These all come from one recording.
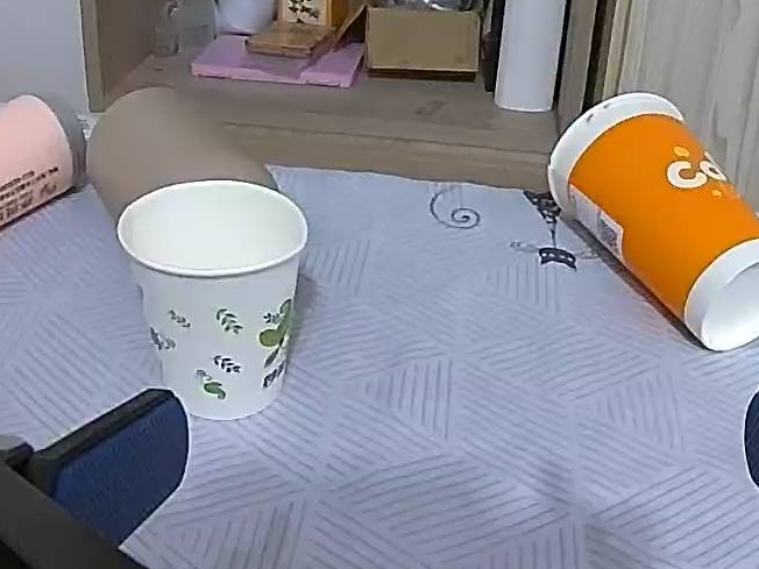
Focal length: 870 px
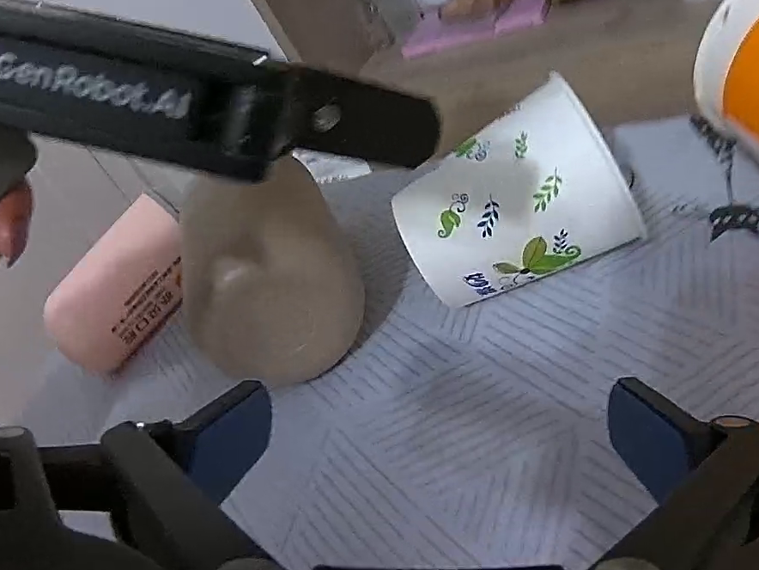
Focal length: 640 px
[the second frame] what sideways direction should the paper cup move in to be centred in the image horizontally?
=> Left
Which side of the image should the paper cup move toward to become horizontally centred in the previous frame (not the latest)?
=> Right
